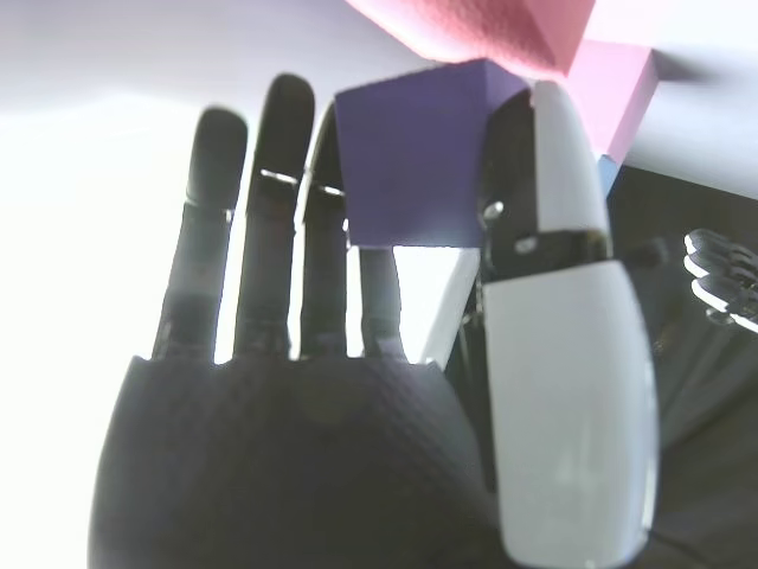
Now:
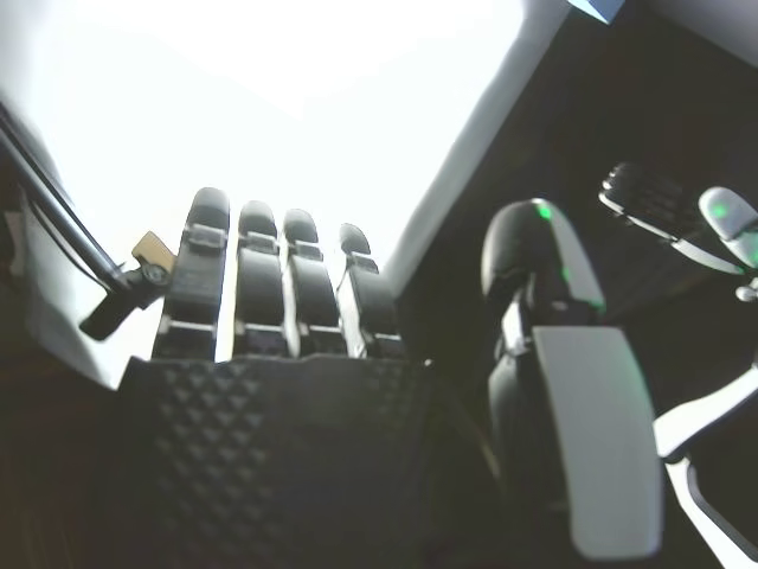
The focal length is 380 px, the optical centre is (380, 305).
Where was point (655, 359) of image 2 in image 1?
[723, 492]
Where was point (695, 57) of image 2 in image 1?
[655, 190]
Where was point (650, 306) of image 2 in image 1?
[692, 429]
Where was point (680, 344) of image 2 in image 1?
[744, 468]
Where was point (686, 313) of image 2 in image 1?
[735, 430]
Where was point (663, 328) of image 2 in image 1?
[717, 453]
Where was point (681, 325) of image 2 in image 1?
[735, 445]
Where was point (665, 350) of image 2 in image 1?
[729, 478]
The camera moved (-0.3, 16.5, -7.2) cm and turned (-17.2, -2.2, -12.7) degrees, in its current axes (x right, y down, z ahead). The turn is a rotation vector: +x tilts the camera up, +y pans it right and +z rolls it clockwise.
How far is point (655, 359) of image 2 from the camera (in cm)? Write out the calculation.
Same point in image 1: (723, 492)
Lens distortion: too large to triangulate
Depth by eye ≈ 82.8 cm
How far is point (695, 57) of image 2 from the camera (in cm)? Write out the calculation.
Same point in image 1: (655, 190)
Lens distortion: too large to triangulate
Depth by eye ≈ 58.6 cm
